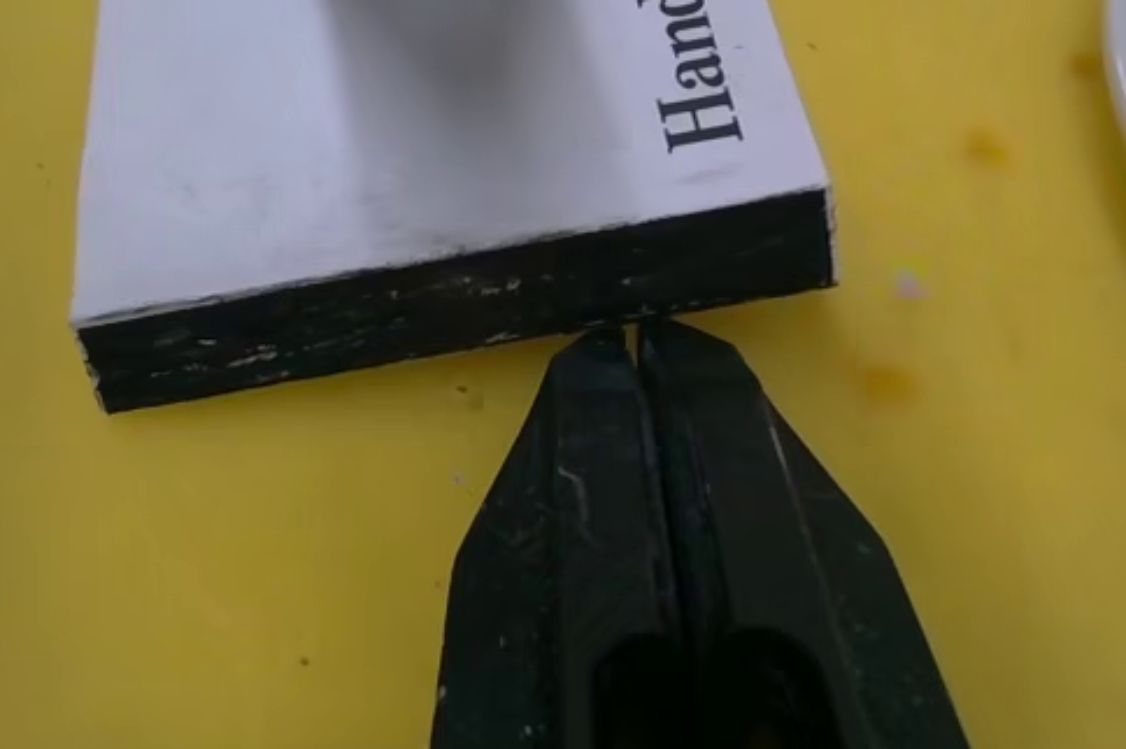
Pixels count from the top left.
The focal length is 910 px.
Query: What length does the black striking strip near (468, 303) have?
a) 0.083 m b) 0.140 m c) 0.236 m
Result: a
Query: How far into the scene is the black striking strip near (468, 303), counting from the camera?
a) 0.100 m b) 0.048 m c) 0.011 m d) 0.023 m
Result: a
